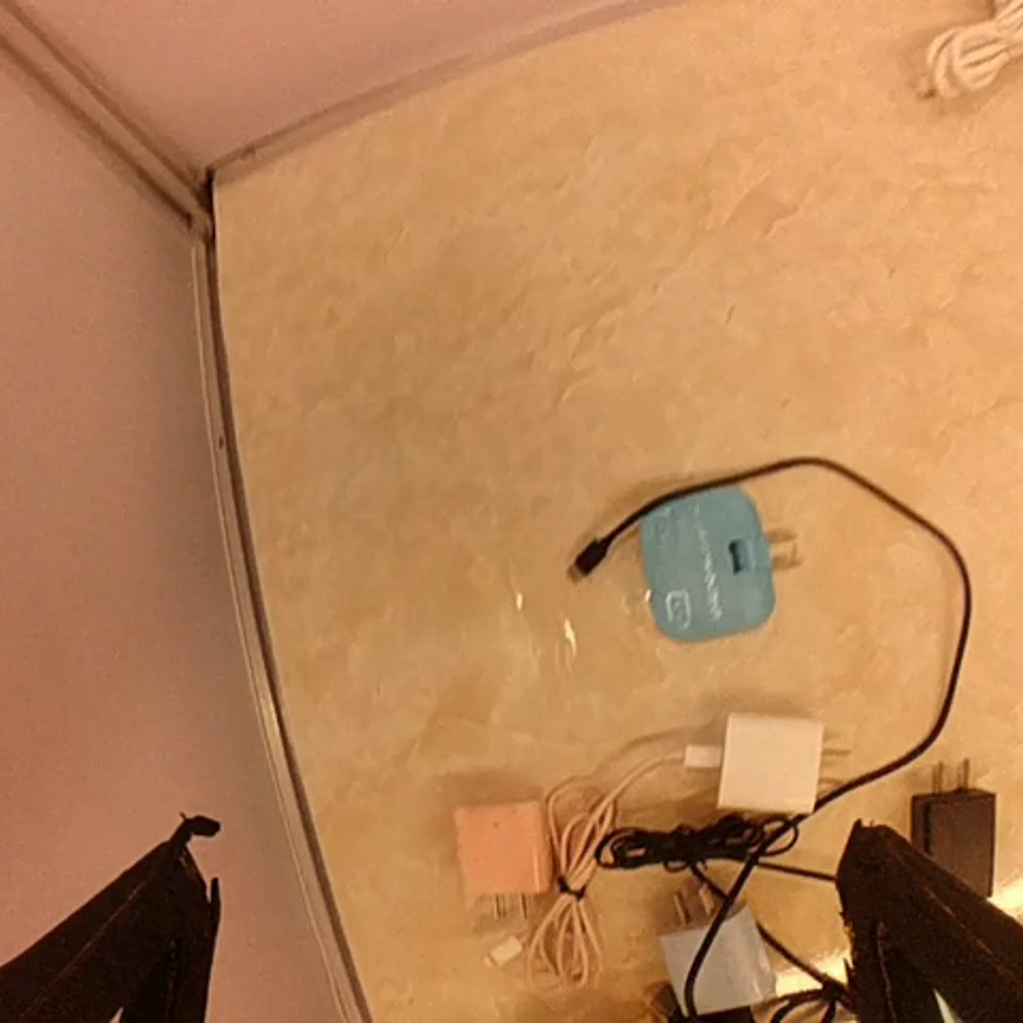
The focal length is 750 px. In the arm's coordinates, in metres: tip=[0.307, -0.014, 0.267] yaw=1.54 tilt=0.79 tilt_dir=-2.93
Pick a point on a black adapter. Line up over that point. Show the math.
Black adapter: at (949, 819)
Spot straight below the gripper: (653, 783)
Gap right in the picture ≈ 0.132 m
Gap up in the picture ≈ -0.028 m
Picture right, in the arm's axes = (cos(yaw), sin(yaw)) = (cos(1.54), sin(1.54)) = (0.031, 1.000)
Picture up, in the arm's axes = (-sin(yaw), cos(yaw)) = (-1.000, 0.031)
Move = gap right × picture right + gap up × picture up = 0.132 × (0.031, 1.000) + (-0.028) × (-1.000, 0.031) = (0.032, 0.131) m
Target = tip + move = (0.307, -0.014) + (0.032, 0.131) = (0.339, 0.117) m
Length of the move = √(0.032² + 0.131²) = 0.135 m
Lined up to begin with (within 0.02 m)? 0.135 ≥ 0.02, so no
